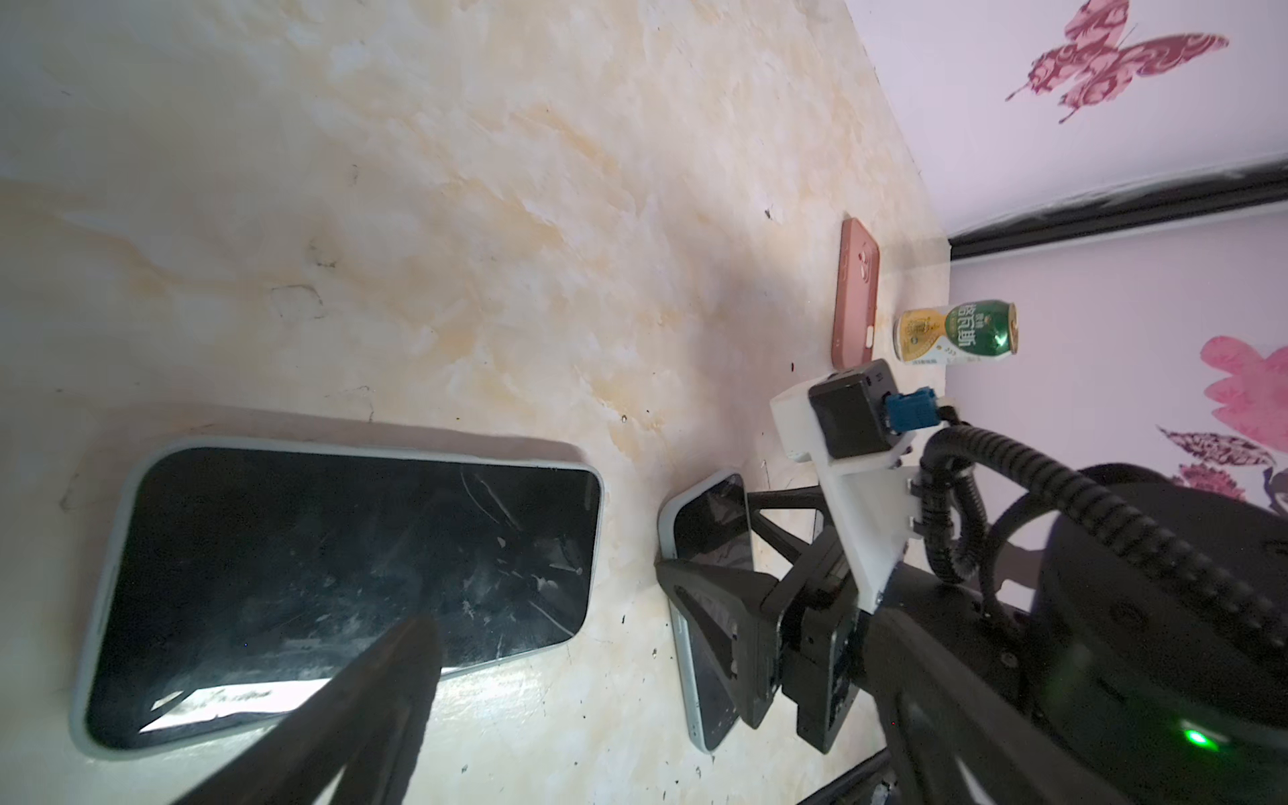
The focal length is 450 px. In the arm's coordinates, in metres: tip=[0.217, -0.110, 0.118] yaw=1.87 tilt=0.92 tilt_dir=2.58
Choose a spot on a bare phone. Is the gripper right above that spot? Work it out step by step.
Bare phone: at (704, 532)
Where the gripper would land: (460, 550)
Error right in the image ≈ 0.144 m
Error up in the image ≈ -0.017 m, after correcting for the viewing angle (in raw pixels, the point is above the landing spot)
Image right, in the arm's axes = (cos(yaw), sin(yaw)) = (cos(1.87), sin(1.87)) = (-0.295, 0.956)
Image up, in the arm's axes = (-sin(yaw), cos(yaw)) = (-0.956, -0.295)
Move = error right × image right + error up × image up = 0.144 × (-0.295, 0.956) + (-0.017) × (-0.956, -0.295) = (-0.026, 0.143) m
Goal = tip + move = (0.217, -0.110) + (-0.026, 0.143) = (0.191, 0.033) m
Length of the move = √((-0.026)² + 0.143²) = 0.145 m
Lined up (within 0.02 m)? 0.145 ≥ 0.02, so no
